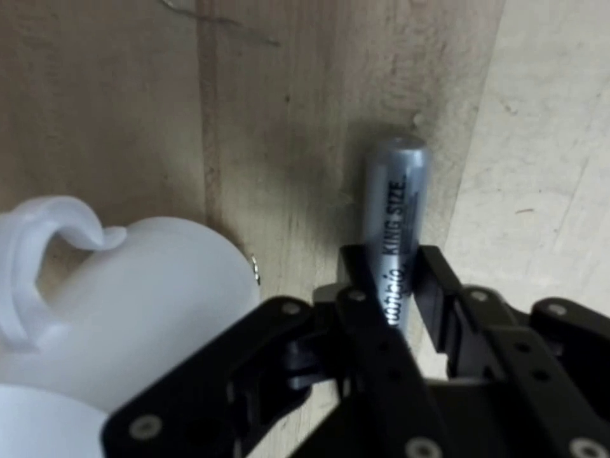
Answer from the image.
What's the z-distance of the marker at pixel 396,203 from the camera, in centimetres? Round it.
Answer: 15 centimetres.
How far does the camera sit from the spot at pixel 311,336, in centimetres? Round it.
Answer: 12 centimetres.
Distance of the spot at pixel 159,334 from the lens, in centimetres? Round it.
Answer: 12 centimetres.
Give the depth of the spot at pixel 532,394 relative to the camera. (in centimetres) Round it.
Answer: 8 centimetres.
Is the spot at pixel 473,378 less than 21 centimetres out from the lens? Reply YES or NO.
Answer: YES.
